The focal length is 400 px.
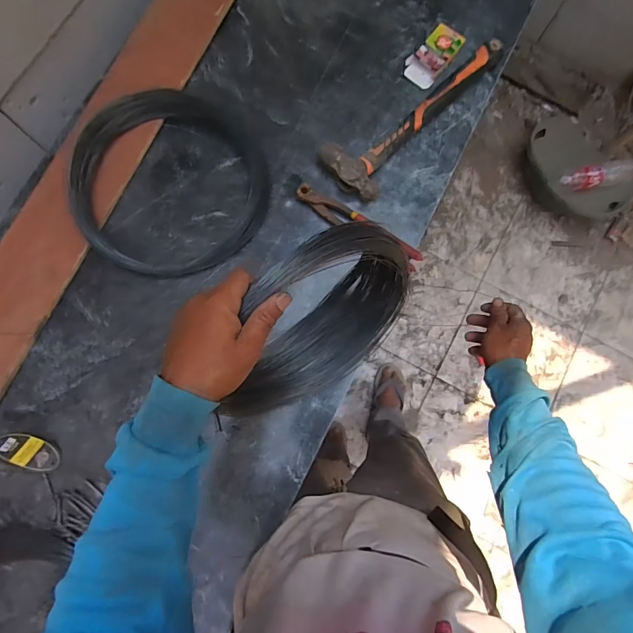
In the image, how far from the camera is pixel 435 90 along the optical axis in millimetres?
647

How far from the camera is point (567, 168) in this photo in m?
1.374

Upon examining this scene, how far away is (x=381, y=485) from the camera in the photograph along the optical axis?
2.187ft

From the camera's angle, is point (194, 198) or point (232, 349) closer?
point (232, 349)

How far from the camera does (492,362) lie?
0.516 metres

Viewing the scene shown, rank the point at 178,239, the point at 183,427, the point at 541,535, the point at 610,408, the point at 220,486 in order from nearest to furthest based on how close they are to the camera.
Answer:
the point at 183,427, the point at 541,535, the point at 220,486, the point at 178,239, the point at 610,408

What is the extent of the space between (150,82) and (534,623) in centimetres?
85.9

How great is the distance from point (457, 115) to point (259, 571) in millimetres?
740

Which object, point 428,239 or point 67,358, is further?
point 428,239

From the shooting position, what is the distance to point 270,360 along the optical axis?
1.963 ft

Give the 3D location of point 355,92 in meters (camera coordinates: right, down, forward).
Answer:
(0.067, -0.381, 0.676)

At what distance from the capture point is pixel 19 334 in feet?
1.945

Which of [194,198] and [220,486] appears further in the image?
[194,198]

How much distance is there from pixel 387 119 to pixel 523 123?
1.112 m

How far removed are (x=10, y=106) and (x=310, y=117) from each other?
1.667 feet

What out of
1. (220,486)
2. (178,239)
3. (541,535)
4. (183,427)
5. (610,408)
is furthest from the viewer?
(610,408)

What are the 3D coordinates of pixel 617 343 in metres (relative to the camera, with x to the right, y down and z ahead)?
(1.056, 0.093, 1.391)

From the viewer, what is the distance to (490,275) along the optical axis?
1.416 meters

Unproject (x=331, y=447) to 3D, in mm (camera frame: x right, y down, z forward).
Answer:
(47, 420, 1277)

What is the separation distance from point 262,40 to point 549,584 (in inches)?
33.47

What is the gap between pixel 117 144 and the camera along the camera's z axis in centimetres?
62.9

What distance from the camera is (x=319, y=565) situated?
1.213 ft

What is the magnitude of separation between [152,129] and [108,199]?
13.8 centimetres
